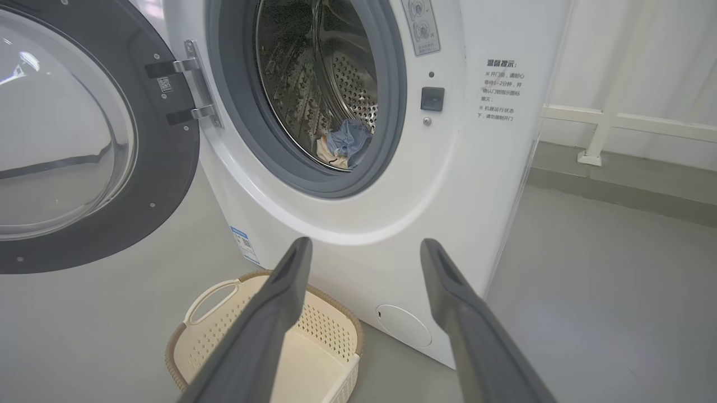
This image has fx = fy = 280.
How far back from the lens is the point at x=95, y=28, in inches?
I'd say 13.6 inches.
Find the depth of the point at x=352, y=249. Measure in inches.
Approximately 17.6 inches.
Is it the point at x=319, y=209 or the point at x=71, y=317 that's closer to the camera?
The point at x=319, y=209, it seems.
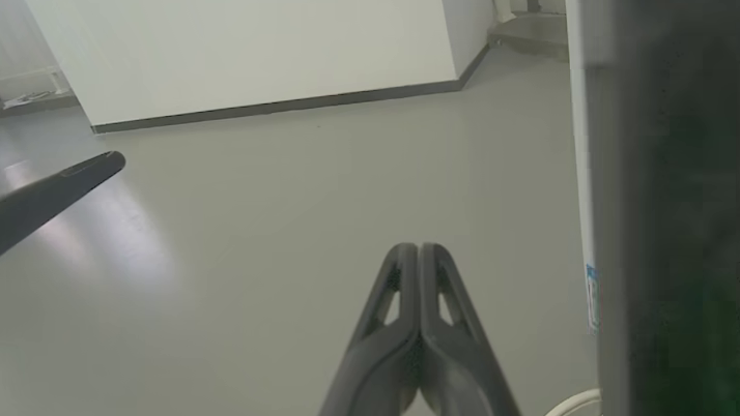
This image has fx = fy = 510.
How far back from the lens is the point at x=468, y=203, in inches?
I'd say 46.5 inches.
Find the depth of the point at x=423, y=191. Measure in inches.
Approximately 49.8 inches.
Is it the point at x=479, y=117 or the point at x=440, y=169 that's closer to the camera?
The point at x=440, y=169, it seems.
